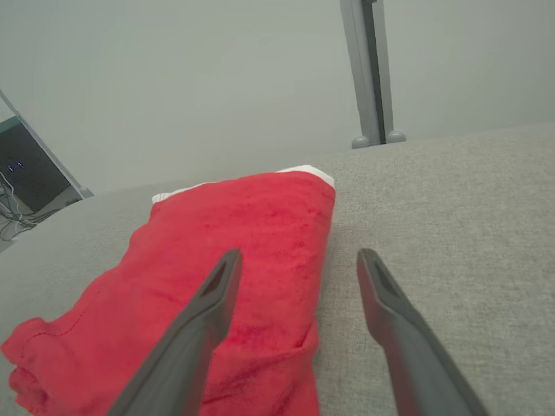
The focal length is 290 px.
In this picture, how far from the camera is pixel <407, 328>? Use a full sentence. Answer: Pixel <407, 328> sits 7 cm from the camera.
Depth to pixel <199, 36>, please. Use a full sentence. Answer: In this image, the depth of pixel <199, 36> is roughly 62 cm.
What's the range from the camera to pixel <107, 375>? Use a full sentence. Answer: Relative to the camera, pixel <107, 375> sits at a depth of 12 cm.
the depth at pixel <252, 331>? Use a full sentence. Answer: Seen from the camera, pixel <252, 331> lies at a depth of 12 cm.
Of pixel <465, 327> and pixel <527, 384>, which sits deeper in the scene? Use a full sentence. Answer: Checking pixel <465, 327> against pixel <527, 384>, the farther from the camera turns out to be pixel <465, 327>.
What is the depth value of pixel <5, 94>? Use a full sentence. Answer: The depth at pixel <5, 94> is 88 cm.
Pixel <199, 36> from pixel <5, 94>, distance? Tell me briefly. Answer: Straight-line distance, pixel <199, 36> to pixel <5, 94>: 70 cm.
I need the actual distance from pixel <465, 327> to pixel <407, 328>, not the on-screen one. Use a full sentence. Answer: The vector from pixel <465, 327> to pixel <407, 328> has a length of 8 cm.
